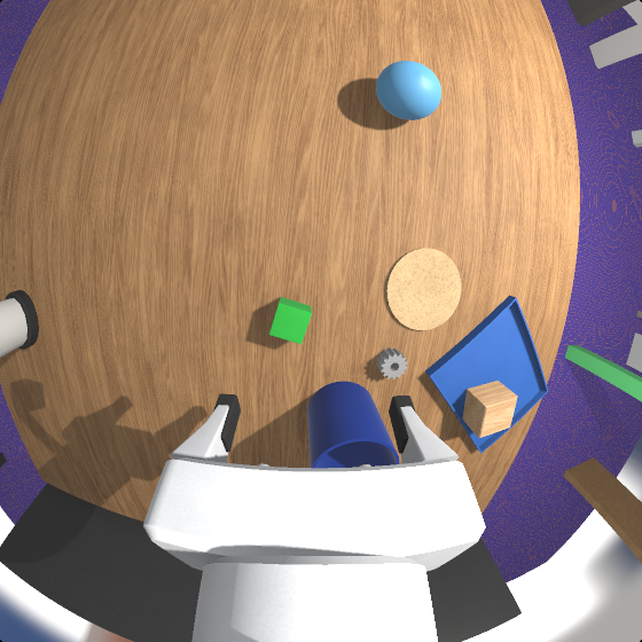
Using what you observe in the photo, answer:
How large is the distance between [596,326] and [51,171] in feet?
7.566

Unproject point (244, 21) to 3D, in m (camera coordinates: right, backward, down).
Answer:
(-0.092, -0.191, -0.363)

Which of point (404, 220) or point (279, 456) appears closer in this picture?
point (404, 220)

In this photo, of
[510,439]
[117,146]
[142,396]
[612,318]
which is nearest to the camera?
[117,146]

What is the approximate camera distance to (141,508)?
1.212 ft

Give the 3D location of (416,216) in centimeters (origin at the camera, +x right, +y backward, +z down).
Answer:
(10.2, -27.5, -11.2)

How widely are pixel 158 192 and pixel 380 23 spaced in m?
0.341

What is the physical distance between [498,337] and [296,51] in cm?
42.9

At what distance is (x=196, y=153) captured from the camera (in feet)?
0.786

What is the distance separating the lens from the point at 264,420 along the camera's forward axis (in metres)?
0.326

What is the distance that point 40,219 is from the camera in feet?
0.757

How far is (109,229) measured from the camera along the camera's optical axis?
25.1 cm

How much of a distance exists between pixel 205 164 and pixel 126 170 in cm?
10.2

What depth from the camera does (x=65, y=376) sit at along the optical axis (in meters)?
0.292

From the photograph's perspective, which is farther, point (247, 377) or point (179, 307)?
point (247, 377)

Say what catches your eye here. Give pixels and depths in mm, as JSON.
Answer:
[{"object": "tray", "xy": [492, 363], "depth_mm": 328}, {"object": "ball", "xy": [408, 89], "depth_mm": 185}, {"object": "mug", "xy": [347, 423], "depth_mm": 240}, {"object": "block", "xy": [290, 320], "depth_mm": 262}, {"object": "gear", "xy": [389, 359], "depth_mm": 294}, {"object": "coaster", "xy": [423, 289], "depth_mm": 293}]

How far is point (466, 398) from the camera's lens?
0.335 meters

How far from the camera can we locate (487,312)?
0.311 m
